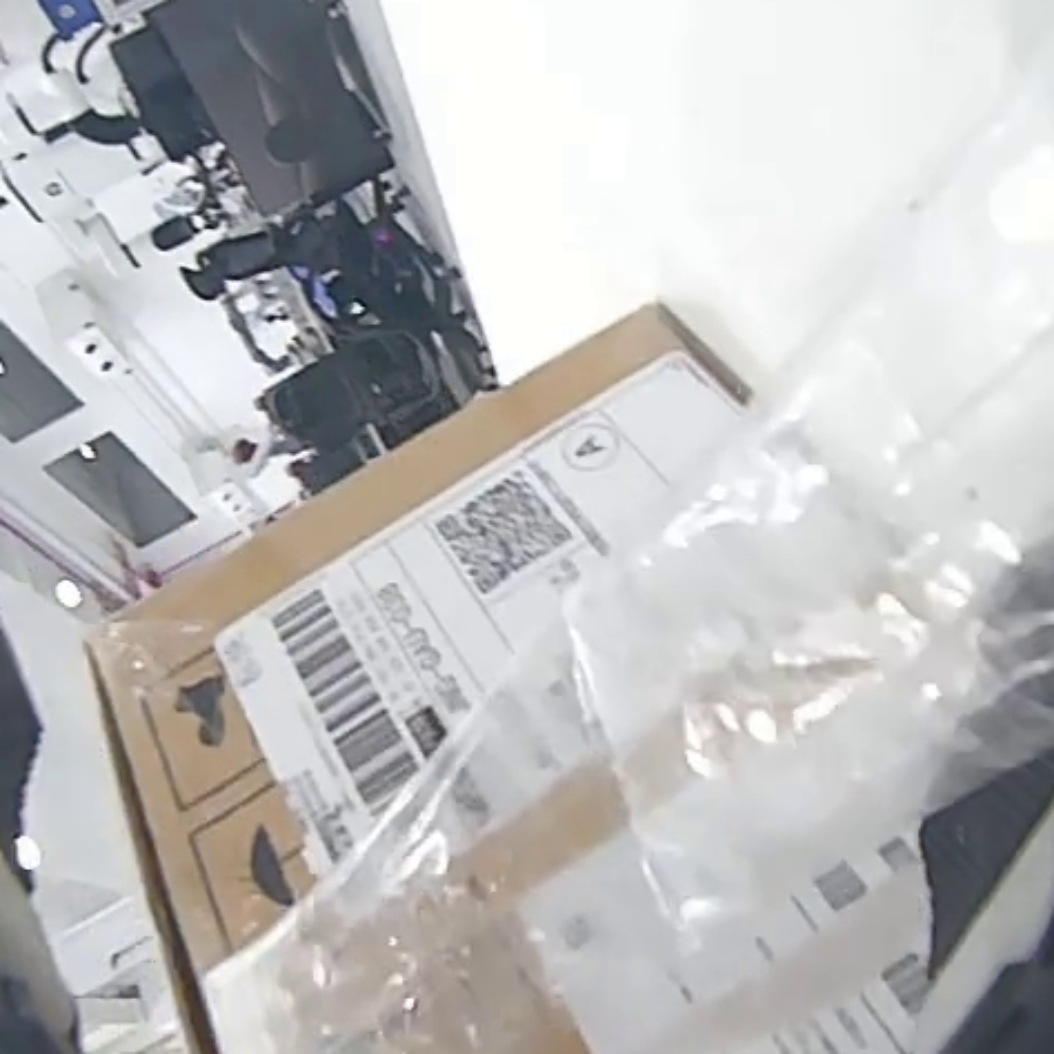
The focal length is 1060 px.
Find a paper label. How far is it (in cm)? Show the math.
Position in the image: (350, 679)
Edges: (267, 761), (645, 367)
Apparent size = sqrt((645 - 267)^2 + (761 - 367)^2) = 546 px
True size: about 11.7 cm
Depth = focal length * true size / apparent size = 1060 * 11.7 / 546 = 22.7 cm
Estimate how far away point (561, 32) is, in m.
0.218
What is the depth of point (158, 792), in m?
0.215
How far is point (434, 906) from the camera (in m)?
0.180
